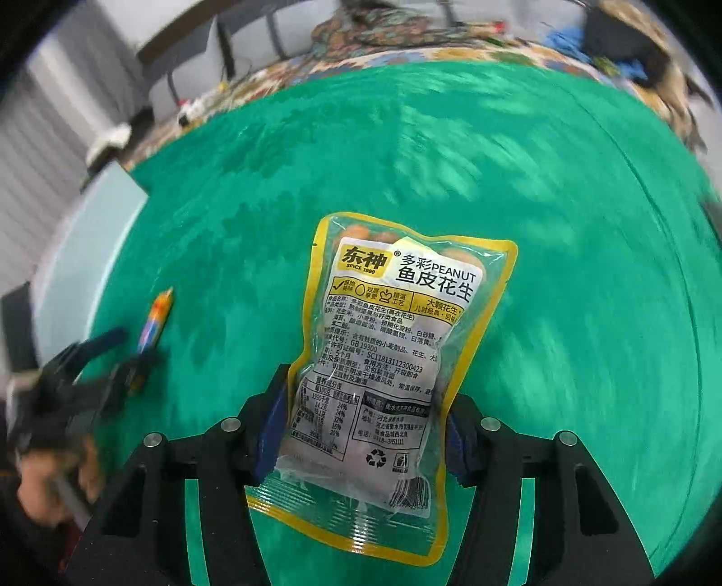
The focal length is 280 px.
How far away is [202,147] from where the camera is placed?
362 millimetres

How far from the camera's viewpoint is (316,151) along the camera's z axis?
9.62 inches

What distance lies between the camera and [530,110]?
0.674ft

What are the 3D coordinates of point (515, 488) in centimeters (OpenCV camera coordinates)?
(3.6, 4.3, 4.5)

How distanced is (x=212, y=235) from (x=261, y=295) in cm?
10.3

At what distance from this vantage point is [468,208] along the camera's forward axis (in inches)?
6.59

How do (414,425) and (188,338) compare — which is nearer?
(414,425)

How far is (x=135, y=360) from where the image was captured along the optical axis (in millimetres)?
168

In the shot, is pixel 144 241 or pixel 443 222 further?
pixel 144 241

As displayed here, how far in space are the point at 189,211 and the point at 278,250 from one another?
16.7cm

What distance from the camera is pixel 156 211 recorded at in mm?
307

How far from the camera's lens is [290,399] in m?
0.097

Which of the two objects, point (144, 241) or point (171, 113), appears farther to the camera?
point (171, 113)

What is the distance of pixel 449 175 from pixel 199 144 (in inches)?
17.01

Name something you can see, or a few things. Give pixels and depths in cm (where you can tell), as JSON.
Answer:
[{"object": "sausage", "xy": [156, 320], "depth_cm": 19.4}, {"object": "yellow-edged clear peanut bag", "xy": [393, 343]}]

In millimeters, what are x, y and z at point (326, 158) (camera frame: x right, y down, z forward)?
(-29, -128, 233)

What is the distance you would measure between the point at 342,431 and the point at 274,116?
1.318ft

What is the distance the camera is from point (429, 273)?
0.100m
